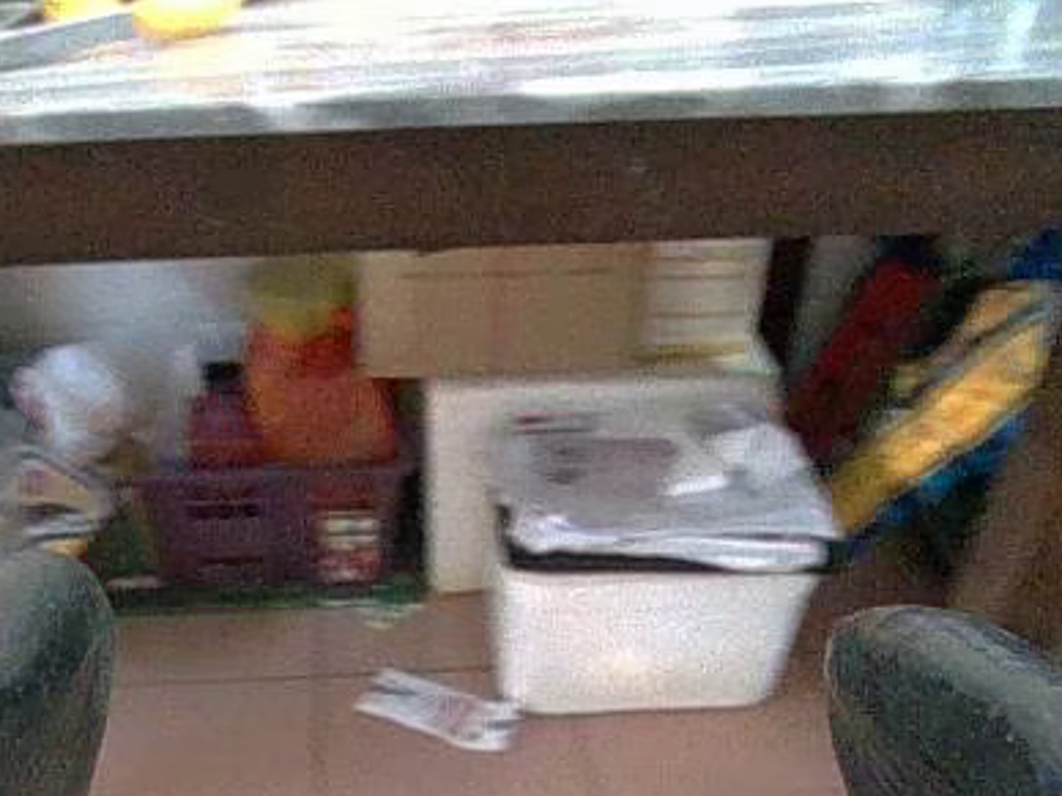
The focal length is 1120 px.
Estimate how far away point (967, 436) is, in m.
1.039
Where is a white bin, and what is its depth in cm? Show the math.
Location: (592, 644)
Endpoints: (493, 628), (785, 653)
Size in the image = sqrt((785 - 493)^2 + (653 - 628)^2) = 293 px
Real size ≈ 28.8 cm
Distance = focal length * real size / size in the image = 1120 * 28.8 / 293 = 110.1 cm
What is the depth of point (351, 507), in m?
1.255
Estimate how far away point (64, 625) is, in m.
0.088
